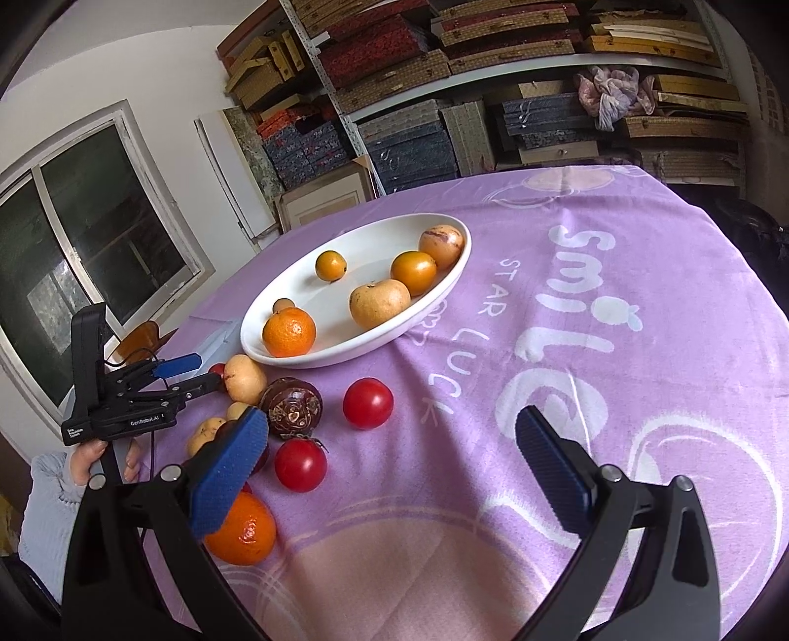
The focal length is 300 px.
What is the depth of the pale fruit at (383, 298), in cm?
23.1
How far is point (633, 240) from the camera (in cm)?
22.1
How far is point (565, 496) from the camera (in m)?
0.065
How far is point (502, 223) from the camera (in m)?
0.341
